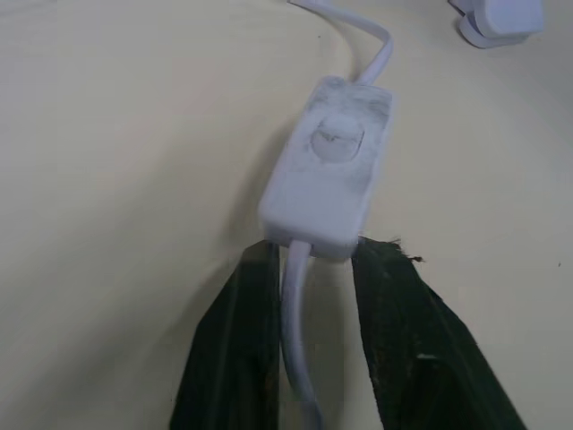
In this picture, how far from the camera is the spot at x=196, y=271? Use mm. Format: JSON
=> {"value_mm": 103}
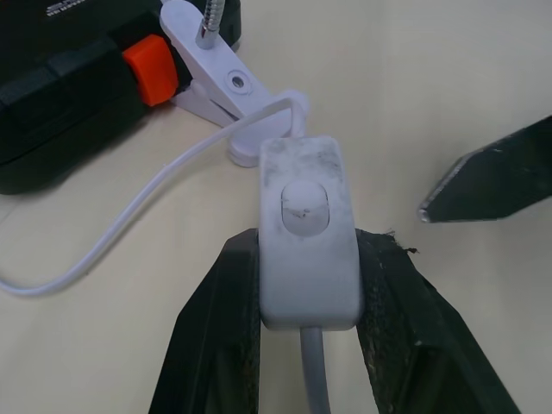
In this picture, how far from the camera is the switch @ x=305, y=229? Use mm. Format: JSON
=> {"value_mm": 79}
